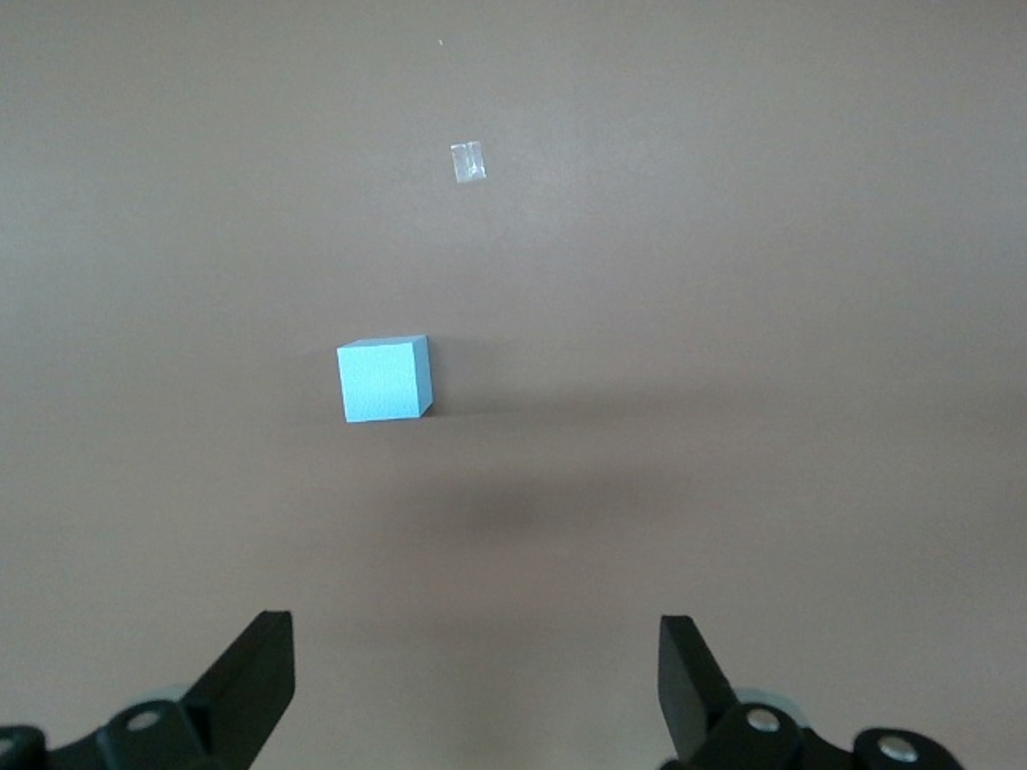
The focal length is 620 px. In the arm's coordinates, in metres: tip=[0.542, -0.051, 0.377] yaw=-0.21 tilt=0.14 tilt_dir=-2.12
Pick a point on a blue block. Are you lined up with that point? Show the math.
Blue block: at (382, 372)
Spot straight below the gripper: (526, 368)
Error right in the picture ≈ -0.110 m
Error up in the picture ≈ 0.008 m
Picture right, in the arm's axes = (cos(yaw), sin(yaw)) = (cos(-0.21), sin(-0.21)) = (0.978, -0.208)
Picture up, in the arm's axes = (-sin(yaw), cos(yaw)) = (0.208, 0.978)
Move = error right × picture right + error up × picture up = -0.110 × (0.978, -0.208) + 0.008 × (0.208, 0.978) = (-0.106, 0.031) m
Target = tip + move = (0.542, -0.051) + (-0.106, 0.031) = (0.436, -0.020) m
Length of the move = √((-0.106)² + 0.031²) = 0.110 m
Lined up (within 0.02 m)? 0.110 ≥ 0.02, so no
